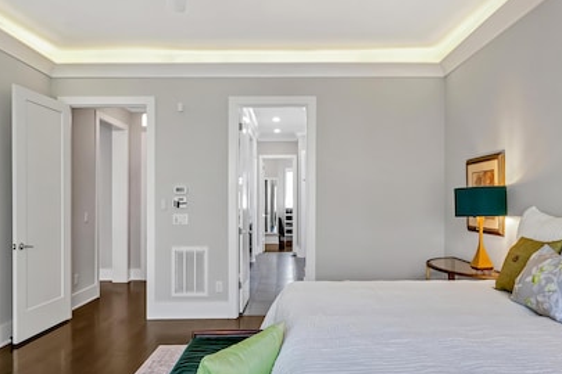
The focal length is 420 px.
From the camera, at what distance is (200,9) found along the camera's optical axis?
3.54m

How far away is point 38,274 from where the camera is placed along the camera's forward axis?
3875 millimetres

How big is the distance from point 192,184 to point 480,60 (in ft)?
9.87

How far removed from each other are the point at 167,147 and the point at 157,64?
87cm

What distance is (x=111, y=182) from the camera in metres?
6.53

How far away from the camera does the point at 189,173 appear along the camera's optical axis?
453 centimetres

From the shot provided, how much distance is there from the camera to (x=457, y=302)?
2079 mm

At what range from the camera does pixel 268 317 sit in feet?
7.63

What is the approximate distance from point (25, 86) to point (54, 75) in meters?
0.49

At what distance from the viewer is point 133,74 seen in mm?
4534

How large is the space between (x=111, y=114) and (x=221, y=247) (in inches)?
114

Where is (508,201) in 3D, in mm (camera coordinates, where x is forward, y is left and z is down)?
(3189, -1731, 116)

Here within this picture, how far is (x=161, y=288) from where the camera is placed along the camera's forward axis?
4448 mm

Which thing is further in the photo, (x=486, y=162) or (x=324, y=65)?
(x=324, y=65)

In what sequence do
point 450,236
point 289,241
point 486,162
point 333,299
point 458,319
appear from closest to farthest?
1. point 458,319
2. point 333,299
3. point 486,162
4. point 450,236
5. point 289,241

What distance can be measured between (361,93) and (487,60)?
1295mm

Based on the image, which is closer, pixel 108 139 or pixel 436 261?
pixel 436 261

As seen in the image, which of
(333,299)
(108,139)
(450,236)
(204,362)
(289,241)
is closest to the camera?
(204,362)

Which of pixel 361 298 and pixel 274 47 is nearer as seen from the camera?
pixel 361 298

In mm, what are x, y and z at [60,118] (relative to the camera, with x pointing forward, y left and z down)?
(4284, 2213, -680)

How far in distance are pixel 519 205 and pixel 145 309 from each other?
3.97 meters

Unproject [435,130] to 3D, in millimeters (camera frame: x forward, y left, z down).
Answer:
(4528, -1645, -591)

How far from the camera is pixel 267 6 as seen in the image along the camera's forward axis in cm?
349
